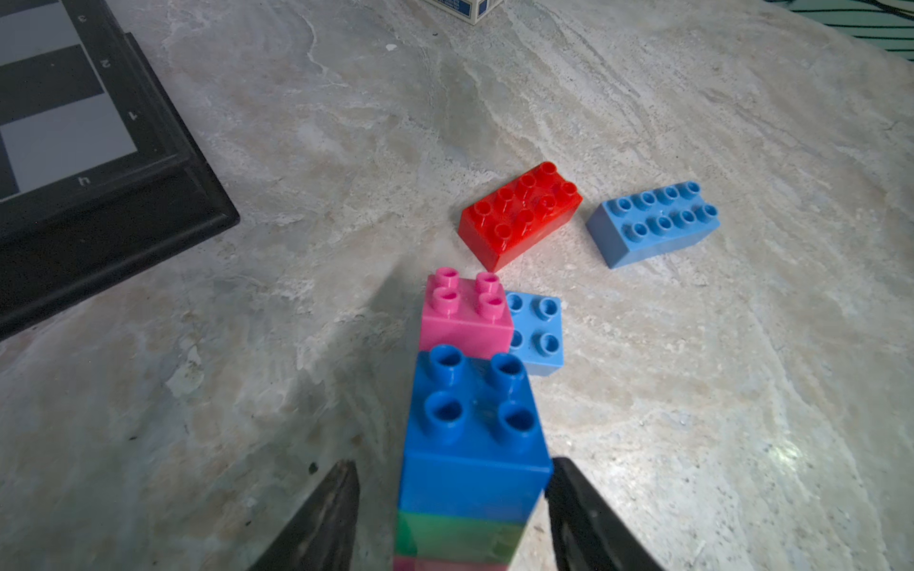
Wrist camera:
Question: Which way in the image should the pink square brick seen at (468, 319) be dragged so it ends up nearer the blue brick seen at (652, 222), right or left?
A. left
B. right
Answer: B

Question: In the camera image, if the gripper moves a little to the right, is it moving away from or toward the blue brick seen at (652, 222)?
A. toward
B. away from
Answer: A

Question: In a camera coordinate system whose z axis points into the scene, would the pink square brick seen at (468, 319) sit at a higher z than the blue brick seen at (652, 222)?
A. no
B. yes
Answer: A

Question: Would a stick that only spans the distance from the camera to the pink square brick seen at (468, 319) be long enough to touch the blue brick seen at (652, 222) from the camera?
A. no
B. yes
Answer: A

